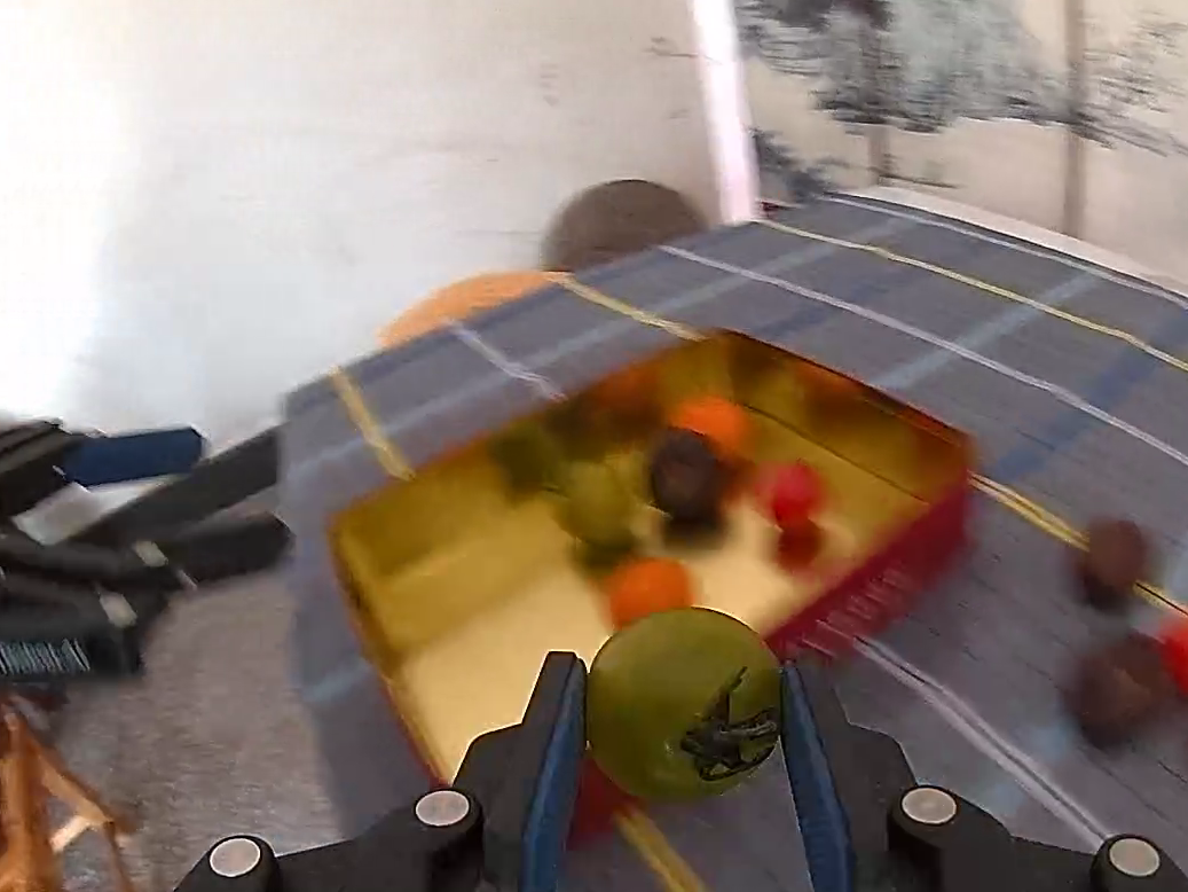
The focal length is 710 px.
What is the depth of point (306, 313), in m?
1.499
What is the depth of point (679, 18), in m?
1.569
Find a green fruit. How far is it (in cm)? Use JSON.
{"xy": [683, 694], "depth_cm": 11.1}
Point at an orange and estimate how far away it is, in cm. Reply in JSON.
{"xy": [651, 585], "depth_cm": 25.7}
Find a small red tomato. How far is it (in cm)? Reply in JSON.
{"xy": [797, 492], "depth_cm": 29.7}
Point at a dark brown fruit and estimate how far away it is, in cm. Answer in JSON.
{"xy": [1116, 560], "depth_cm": 24.2}
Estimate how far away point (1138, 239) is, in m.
0.884
